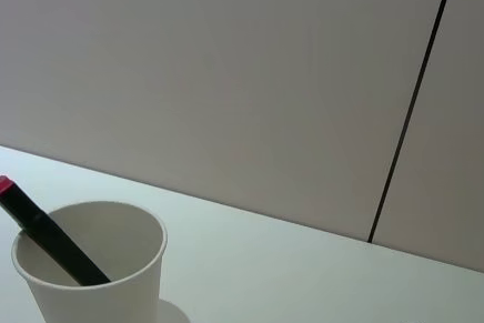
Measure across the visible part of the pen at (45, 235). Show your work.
Real size ≈ 1.7 cm
Opposite edges: (37, 244), (57, 224)
Size in the image = sqrt((57 - 37)^2 + (244 - 224)^2) = 28 px
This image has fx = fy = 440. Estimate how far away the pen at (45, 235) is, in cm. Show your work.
Depth = focal length * real size / size in the image = 440 * 1.7 / 28 = 26.7 cm
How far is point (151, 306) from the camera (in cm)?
29.8
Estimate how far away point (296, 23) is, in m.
0.391
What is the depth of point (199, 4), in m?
0.401
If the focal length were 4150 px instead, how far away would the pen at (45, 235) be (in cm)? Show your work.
Depth = focal length * real size / size in the image = 4150 * 1.7 / 28 = 252.0 cm
